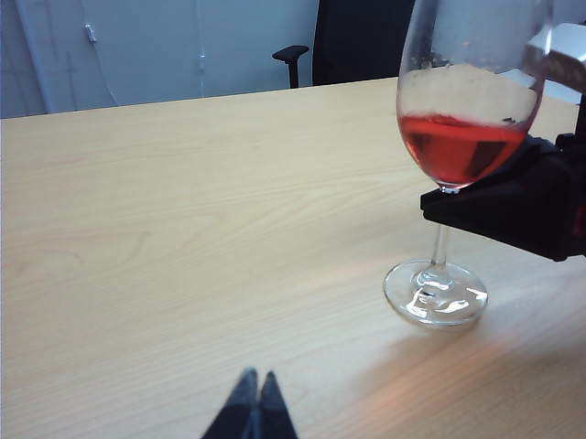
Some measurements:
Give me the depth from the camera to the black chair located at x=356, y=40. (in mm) 1717
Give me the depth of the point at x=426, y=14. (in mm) 212
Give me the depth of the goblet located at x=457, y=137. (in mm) 225
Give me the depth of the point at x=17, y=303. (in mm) 297
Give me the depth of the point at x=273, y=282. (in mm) 325
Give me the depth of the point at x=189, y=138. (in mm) 558
